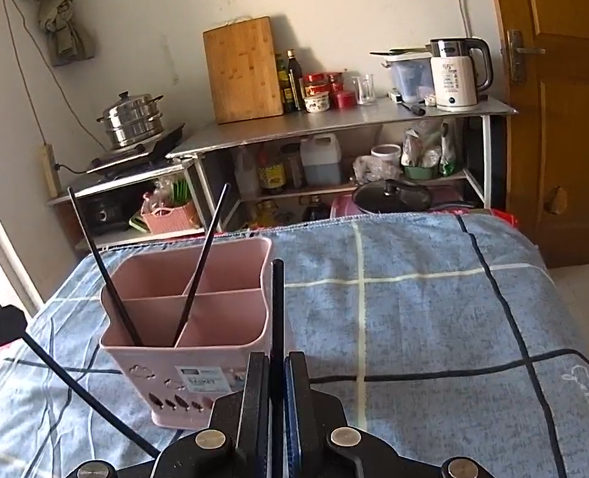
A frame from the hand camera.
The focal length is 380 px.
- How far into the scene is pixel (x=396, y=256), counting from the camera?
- About 48.7 centimetres
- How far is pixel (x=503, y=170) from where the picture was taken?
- About 126.2 centimetres
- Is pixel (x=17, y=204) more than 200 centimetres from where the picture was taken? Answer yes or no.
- No
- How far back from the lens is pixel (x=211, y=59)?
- About 148.6 centimetres
